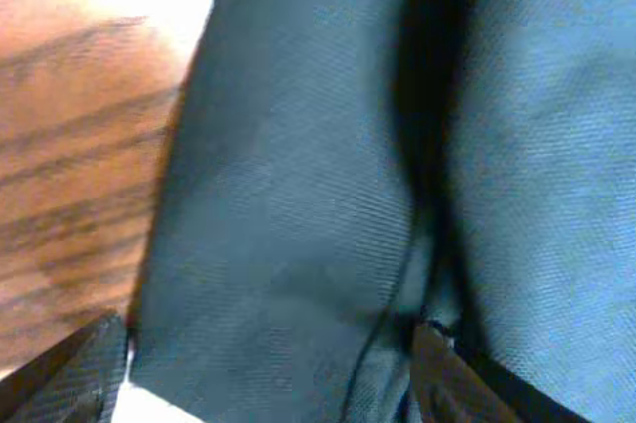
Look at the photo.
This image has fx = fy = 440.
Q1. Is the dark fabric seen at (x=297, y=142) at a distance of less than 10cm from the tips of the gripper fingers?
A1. yes

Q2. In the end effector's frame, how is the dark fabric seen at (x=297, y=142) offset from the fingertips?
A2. 0.6cm right, then 4.0cm up, then 1.5cm forward

